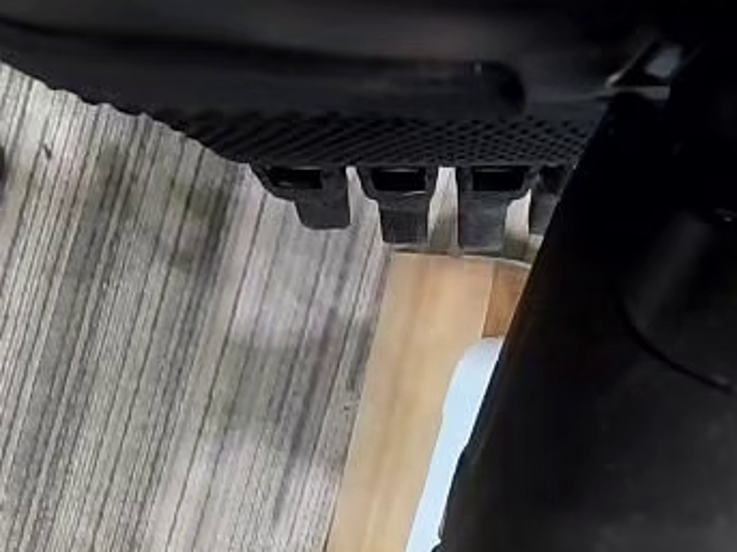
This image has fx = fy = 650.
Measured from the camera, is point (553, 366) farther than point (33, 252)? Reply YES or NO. NO
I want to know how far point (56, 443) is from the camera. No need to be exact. 57 cm
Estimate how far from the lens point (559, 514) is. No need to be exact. 7 cm
